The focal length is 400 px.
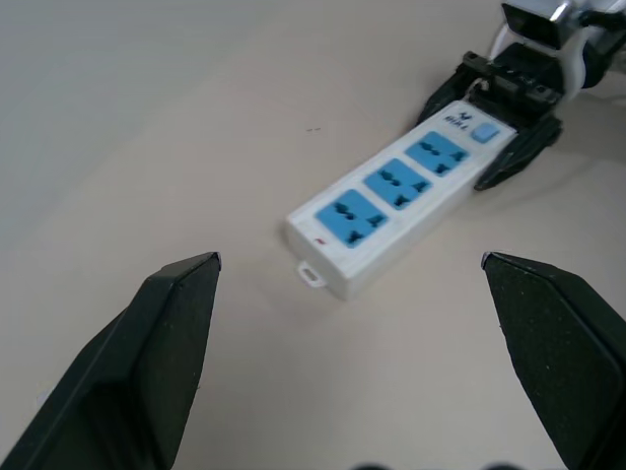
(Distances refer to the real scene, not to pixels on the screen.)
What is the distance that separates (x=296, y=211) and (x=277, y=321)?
0.221 ft

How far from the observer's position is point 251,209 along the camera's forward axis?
0.936 feet

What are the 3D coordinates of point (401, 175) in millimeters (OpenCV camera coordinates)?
(57, -39, 261)

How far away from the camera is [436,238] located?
26.9 centimetres

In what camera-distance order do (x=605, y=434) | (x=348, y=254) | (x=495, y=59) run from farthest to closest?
1. (x=495, y=59)
2. (x=348, y=254)
3. (x=605, y=434)

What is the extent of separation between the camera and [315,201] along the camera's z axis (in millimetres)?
251

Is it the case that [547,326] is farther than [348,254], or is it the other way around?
[348,254]

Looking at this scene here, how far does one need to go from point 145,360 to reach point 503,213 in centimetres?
27.1

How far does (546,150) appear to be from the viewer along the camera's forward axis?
0.311 m

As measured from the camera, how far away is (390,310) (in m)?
0.241

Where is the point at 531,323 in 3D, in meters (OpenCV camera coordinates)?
(0.045, 0.018, 0.082)

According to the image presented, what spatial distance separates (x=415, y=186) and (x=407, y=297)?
0.071 meters

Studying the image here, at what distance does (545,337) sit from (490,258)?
2.8 centimetres

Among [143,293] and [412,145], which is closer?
[143,293]

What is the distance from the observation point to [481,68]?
0.966 ft

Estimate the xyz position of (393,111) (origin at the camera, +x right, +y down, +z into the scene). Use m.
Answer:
(0.068, -0.106, 0.341)

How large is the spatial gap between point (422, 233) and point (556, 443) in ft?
0.640

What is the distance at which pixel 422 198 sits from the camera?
0.250 m

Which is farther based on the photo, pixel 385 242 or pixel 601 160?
pixel 601 160

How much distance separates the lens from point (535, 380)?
8.1cm

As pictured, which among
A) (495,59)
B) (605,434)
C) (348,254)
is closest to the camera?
(605,434)

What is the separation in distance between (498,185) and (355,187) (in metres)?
0.116

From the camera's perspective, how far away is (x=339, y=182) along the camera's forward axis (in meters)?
0.259
